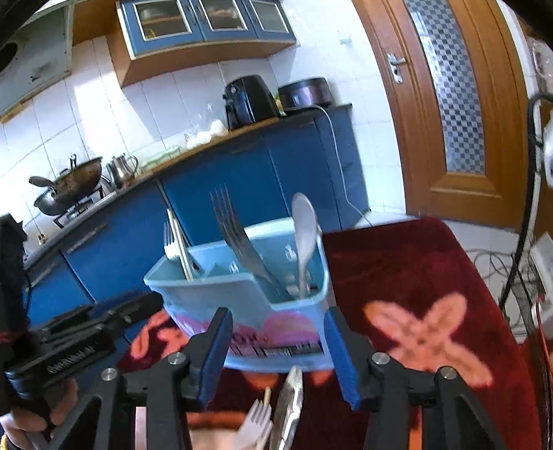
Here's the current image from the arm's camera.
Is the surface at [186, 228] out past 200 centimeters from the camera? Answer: no
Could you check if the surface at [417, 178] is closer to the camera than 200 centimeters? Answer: yes
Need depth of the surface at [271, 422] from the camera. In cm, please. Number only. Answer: 16.6
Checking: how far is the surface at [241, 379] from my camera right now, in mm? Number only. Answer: 236
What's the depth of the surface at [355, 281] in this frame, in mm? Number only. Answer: 330
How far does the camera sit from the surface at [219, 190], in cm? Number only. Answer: 84.1
